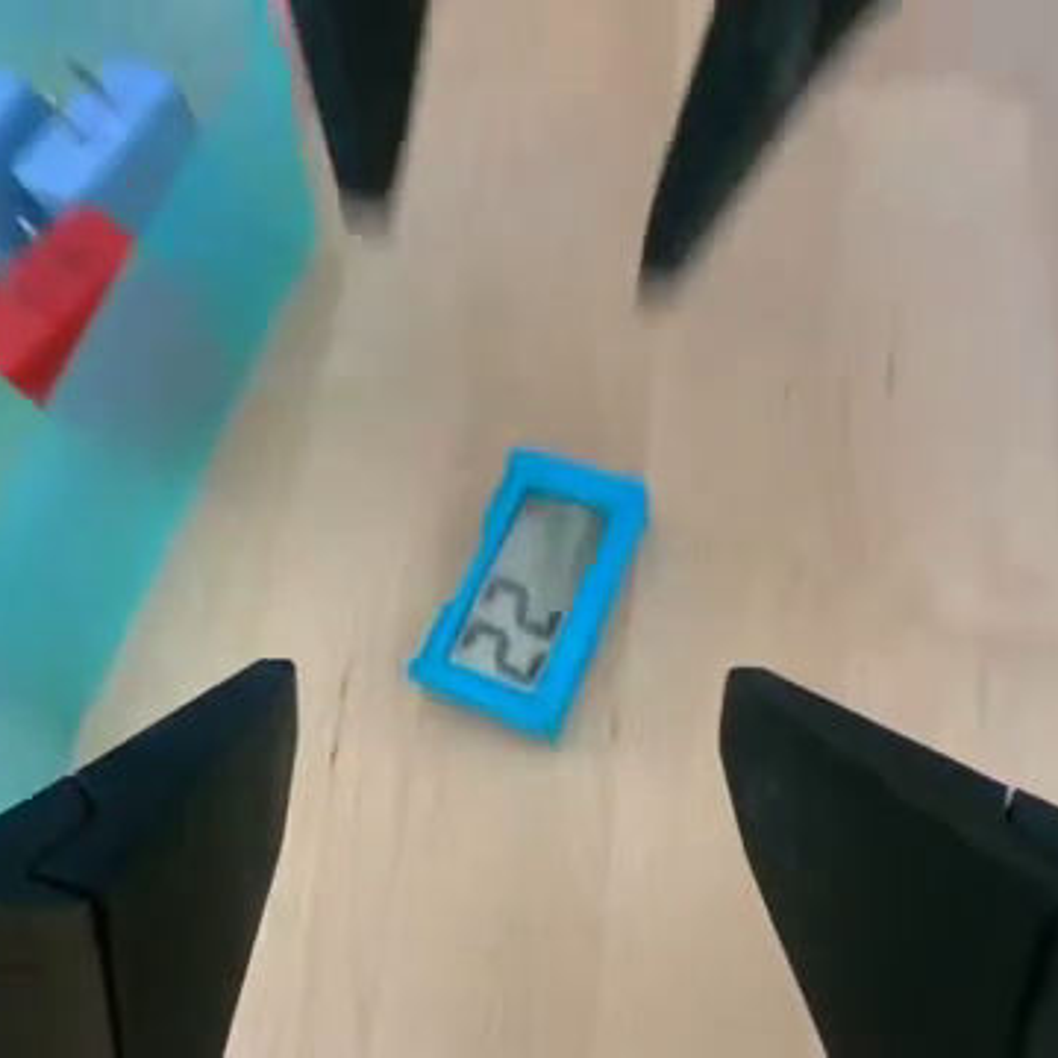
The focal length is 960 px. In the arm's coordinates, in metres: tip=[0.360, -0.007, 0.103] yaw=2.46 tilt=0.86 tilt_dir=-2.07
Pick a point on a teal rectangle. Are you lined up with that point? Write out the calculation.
Teal rectangle: pixel (530, 589)
Spot straight below the gripper: (573, 862)
Offset right in the image ~ -0.004 m
Offset up in the image ~ 0.059 m
Image right, in the arm's axes = (cos(yaw), sin(yaw)) = (cos(2.46), sin(2.46)) = (-0.777, 0.630)
Image up, in the arm's axes = (-sin(yaw), cos(yaw)) = (-0.630, -0.777)
Move = offset right * image right + offset up * image up = -0.004 * (-0.777, 0.630) + 0.059 * (-0.630, -0.777) = (-0.034, -0.048) m
Goal = tip + move = (0.360, -0.007) + (-0.034, -0.048) = (0.326, -0.055) m
Distance to move = sqrt((-0.034)**2 + (-0.048)**2) = 0.059 m
Lined up (within 0.02 m)? 0.059 >= 0.02, so no
